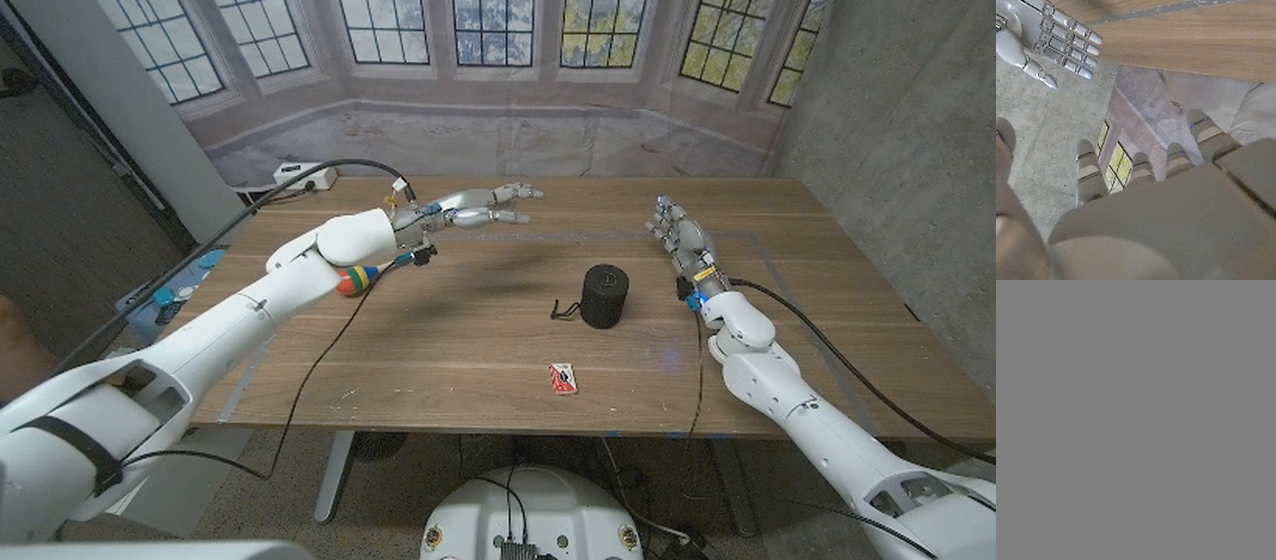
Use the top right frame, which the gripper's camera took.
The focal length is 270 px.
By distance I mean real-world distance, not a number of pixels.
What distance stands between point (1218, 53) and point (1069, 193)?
2.550ft

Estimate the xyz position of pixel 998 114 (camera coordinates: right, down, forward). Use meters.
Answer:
(-0.449, -0.077, 0.808)

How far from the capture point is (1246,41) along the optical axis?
41.6 cm

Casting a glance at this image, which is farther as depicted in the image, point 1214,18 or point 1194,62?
point 1194,62

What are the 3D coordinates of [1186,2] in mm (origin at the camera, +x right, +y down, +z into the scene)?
(68, -176, 372)

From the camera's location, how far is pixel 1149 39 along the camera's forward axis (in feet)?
1.86

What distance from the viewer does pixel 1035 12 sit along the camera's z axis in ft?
1.30

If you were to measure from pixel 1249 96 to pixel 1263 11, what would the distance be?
25.6 cm

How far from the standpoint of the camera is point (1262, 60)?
0.46m

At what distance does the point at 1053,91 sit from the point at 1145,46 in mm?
426

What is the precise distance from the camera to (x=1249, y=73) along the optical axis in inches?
20.94

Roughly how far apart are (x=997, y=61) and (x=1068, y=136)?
355 millimetres

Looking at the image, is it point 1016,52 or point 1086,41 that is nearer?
point 1016,52

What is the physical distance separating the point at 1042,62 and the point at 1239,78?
0.60 meters

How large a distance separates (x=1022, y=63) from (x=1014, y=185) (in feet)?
2.07

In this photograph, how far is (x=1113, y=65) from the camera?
1.03m

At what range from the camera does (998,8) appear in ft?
1.21

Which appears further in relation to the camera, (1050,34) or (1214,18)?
(1050,34)

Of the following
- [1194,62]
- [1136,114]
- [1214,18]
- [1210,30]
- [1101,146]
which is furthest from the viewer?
[1101,146]

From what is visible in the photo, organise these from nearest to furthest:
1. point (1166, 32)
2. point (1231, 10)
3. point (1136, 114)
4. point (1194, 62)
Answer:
point (1231, 10), point (1166, 32), point (1194, 62), point (1136, 114)

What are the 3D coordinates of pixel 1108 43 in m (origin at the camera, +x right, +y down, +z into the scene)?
(-0.081, -0.247, 0.719)

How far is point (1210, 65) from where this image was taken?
575 mm

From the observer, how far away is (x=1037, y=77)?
0.41 m
